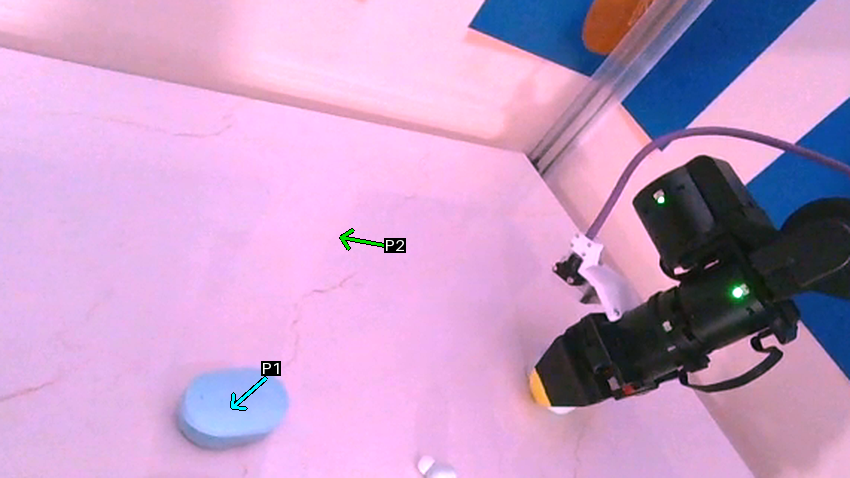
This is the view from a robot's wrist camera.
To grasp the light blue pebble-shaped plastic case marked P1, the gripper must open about 59 mm.
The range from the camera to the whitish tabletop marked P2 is 501 mm.
